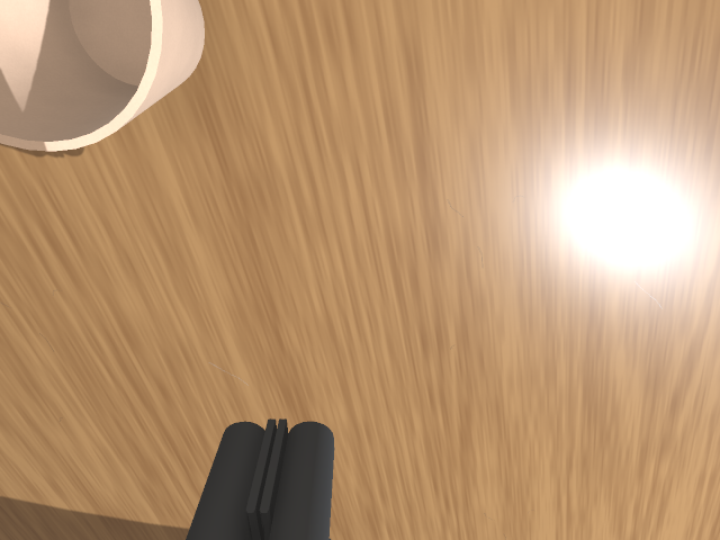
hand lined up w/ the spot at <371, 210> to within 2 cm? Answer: no
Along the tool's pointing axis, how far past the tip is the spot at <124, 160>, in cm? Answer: about 14.5 cm
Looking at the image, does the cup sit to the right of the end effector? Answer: no
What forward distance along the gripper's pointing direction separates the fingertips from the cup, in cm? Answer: about 13.7 cm
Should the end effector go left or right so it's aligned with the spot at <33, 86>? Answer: left
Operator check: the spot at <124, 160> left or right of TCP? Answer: left
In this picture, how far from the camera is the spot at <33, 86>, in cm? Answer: about 16.1 cm
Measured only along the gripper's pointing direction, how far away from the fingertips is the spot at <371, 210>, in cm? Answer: about 14.8 cm
